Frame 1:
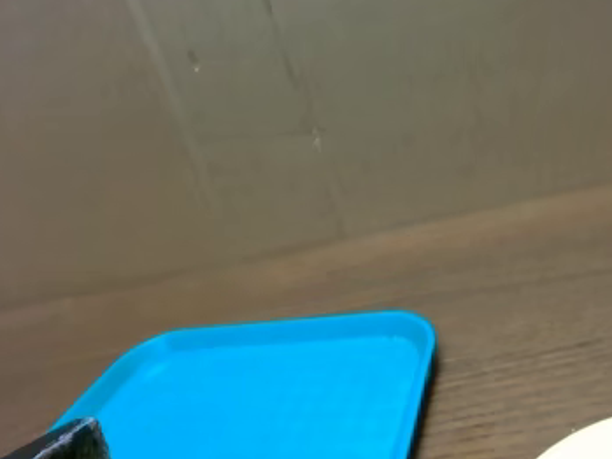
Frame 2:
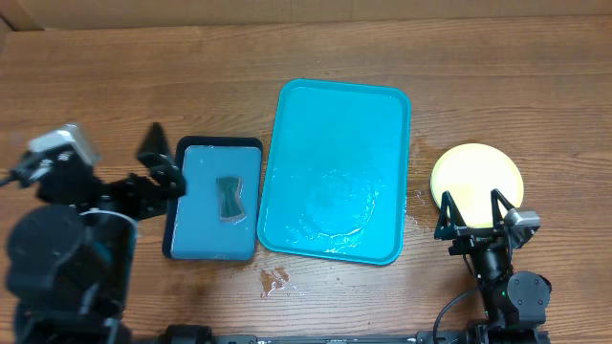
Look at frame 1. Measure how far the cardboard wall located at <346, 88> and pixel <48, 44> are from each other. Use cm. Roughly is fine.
About 33 cm
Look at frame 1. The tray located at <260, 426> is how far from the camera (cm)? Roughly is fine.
About 40 cm
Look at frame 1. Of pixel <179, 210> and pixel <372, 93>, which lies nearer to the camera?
Pixel <372, 93>
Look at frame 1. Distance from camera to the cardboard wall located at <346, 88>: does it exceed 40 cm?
Yes
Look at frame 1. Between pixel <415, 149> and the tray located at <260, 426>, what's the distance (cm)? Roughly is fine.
About 33 cm
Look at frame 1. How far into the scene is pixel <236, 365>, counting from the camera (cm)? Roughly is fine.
About 48 cm
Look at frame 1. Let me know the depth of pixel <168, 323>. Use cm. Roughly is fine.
About 61 cm
